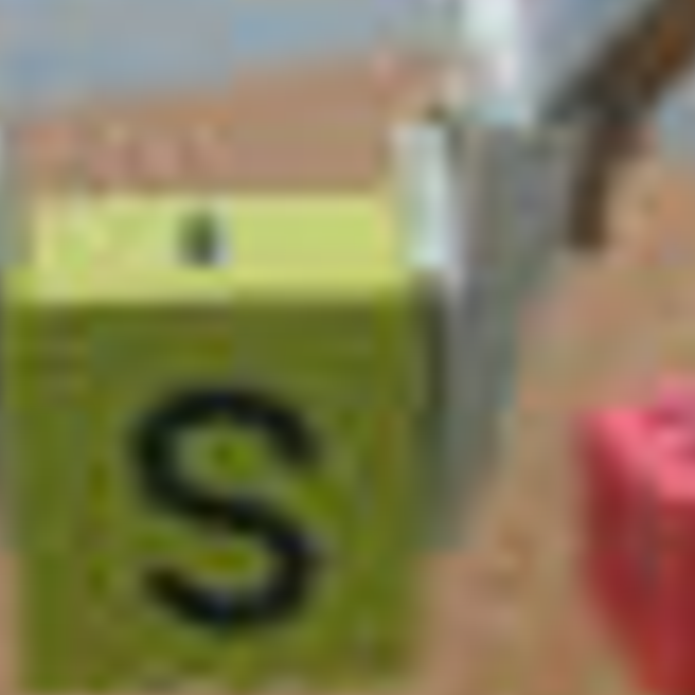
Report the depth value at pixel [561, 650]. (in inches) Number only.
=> 11.1
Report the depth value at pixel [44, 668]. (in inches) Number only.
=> 7.0
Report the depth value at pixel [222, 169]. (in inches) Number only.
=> 20.0
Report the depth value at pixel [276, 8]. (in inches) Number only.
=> 36.3
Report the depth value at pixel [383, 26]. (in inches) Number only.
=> 36.2
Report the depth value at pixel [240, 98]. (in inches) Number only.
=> 22.3
